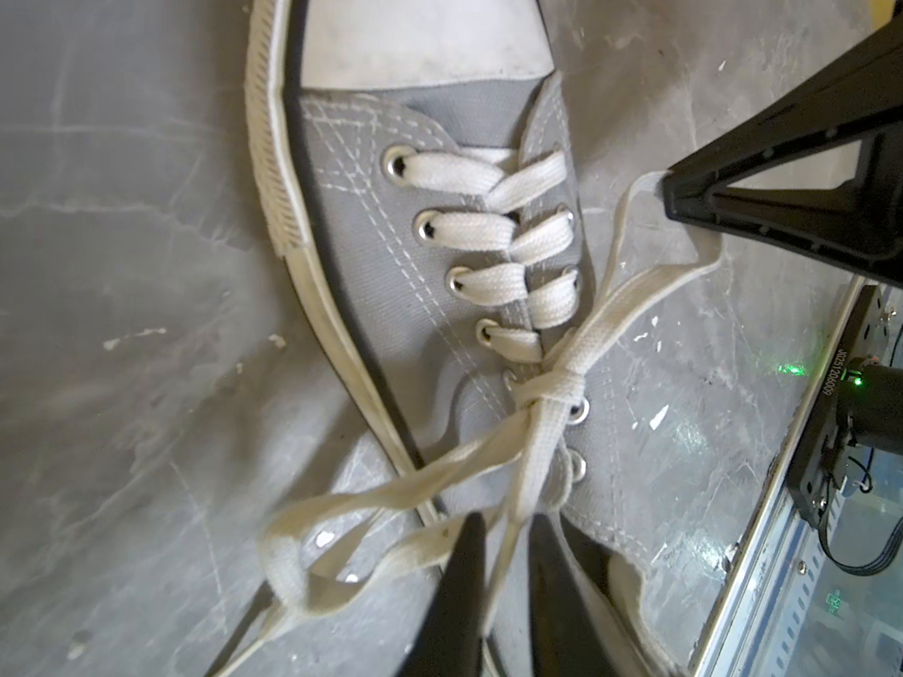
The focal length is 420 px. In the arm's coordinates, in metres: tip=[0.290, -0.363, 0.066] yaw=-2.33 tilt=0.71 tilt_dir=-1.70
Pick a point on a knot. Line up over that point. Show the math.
Knot: pixel (559, 384)
Going straight down, the gripper lands at: (458, 497)
Gap right in the picture ≈ 0.018 m
Gap up in the picture ≈ 0.030 m
Picture right, in the arm's axes = (cos(yaw), sin(yaw)) = (cos(-2.33), sin(-2.33)) = (-0.688, -0.725)
Picture up, in the arm's axes = (-sin(yaw), cos(yaw)) = (0.725, -0.688)
Move = gap right × picture right + gap up × picture up = 0.018 × (-0.688, -0.725) + 0.030 × (0.725, -0.688) = (0.009, -0.034) m
Target = tip + move = (0.290, -0.363) + (0.009, -0.034) = (0.299, -0.397) m
Length of the move = √(0.009² + (-0.034)²) = 0.035 m
Lined up before the move (within 0.02 m)? 0.035 ≥ 0.02, so no
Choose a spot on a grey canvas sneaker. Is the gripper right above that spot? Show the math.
Grey canvas sneaker: pixel (412, 147)
Going straight down, the gripper lands at: (458, 497)
Gap right in the picture ≈ -0.011 m
Gap up in the picture ≈ 0.084 m
Picture right, in the arm's axes = (cos(yaw), sin(yaw)) = (cos(-2.33), sin(-2.33)) = (-0.688, -0.725)
Picture up, in the arm's axes = (-sin(yaw), cos(yaw)) = (0.725, -0.688)
Move = gap right × picture right + gap up × picture up = -0.011 × (-0.688, -0.725) + 0.084 × (0.725, -0.688) = (0.068, -0.050) m
Target = tip + move = (0.290, -0.363) + (0.068, -0.050) = (0.358, -0.413) m
Length of the move = √(0.068² + (-0.050)²) = 0.084 m
Lined up (within 0.02 m)? 0.084 ≥ 0.02, so no
